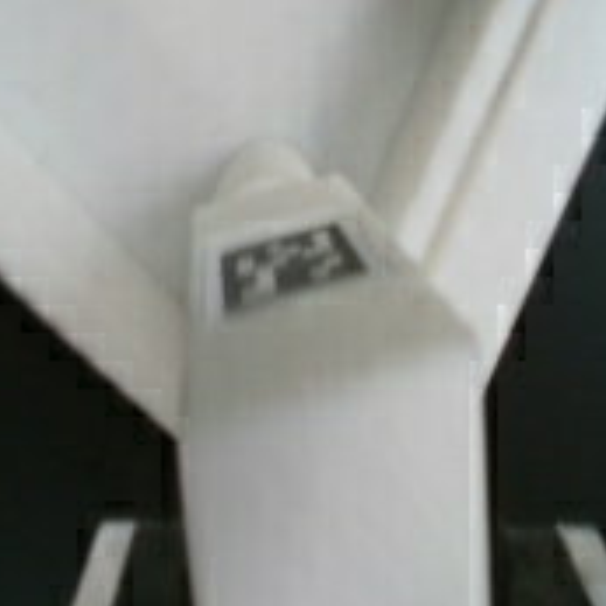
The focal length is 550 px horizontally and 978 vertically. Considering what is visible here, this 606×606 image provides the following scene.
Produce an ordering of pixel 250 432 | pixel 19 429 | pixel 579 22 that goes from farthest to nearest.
1. pixel 19 429
2. pixel 579 22
3. pixel 250 432

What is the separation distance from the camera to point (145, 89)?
138mm

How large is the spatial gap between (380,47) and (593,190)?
69 millimetres

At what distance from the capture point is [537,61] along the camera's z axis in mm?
122

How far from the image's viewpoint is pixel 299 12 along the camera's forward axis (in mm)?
139

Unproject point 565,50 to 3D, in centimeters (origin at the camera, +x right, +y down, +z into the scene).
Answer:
(5.8, -3.1, 12.2)

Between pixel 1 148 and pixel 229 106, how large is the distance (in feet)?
0.18

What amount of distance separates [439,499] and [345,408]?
0.01 m

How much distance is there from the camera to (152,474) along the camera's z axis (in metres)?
0.16

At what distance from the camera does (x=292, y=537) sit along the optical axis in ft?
0.23

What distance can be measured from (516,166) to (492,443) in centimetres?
6.4

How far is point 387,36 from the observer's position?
5.61 inches

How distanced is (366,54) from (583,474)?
0.11m

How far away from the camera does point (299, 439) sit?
2.72 inches

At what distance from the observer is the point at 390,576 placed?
0.242 ft

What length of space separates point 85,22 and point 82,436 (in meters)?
0.06

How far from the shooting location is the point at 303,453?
0.07m

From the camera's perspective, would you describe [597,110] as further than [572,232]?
No

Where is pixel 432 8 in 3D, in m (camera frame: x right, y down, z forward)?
(0.034, -0.043, 0.142)

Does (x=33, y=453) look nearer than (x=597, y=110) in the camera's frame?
No

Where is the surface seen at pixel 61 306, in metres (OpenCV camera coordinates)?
(-0.056, 0.000, 0.129)

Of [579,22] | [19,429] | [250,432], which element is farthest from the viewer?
[19,429]

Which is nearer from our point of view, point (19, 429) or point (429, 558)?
point (429, 558)
